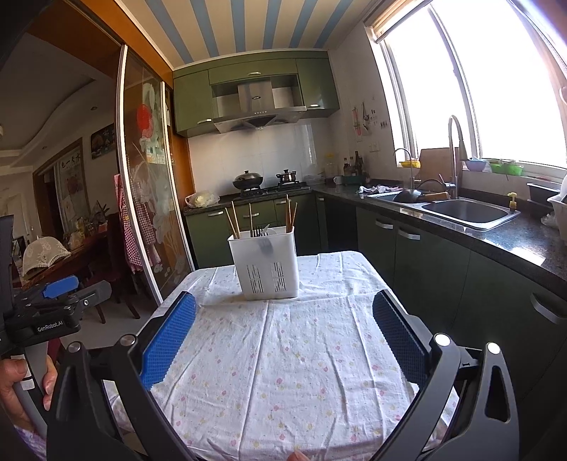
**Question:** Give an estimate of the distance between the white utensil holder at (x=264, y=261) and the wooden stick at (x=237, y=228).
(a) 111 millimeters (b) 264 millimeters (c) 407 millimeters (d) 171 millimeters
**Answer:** (a) 111 millimeters

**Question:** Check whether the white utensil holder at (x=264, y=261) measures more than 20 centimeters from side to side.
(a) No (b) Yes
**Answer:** (a) No

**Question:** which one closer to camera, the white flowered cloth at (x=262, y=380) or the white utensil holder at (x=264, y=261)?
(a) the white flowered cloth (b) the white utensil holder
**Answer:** (a) the white flowered cloth

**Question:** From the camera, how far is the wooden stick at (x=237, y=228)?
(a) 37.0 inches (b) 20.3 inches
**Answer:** (b) 20.3 inches

